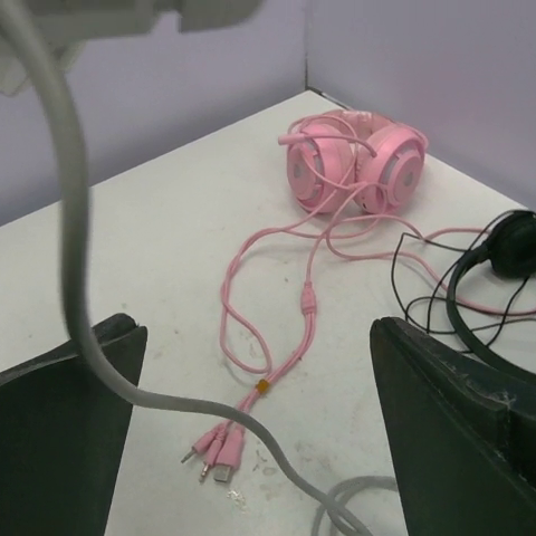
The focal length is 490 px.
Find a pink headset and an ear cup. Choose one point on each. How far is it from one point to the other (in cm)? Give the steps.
Pink headset: at (356, 150), depth ~ 53.4 cm
Ear cup: at (392, 170), depth ~ 53.0 cm
Gap across the image ~ 4.5 cm
Depth gap = 53.4 - 53.0 = 0.4 cm
Straight-line distance = sqrt(gap across the image**2 + depth gap**2) = sqrt(4.5**2 + 0.4**2) = 4.5 cm
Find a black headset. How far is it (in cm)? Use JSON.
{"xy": [517, 248], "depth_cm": 48.0}
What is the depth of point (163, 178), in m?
0.67
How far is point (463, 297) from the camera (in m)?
0.50
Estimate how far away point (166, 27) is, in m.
0.65
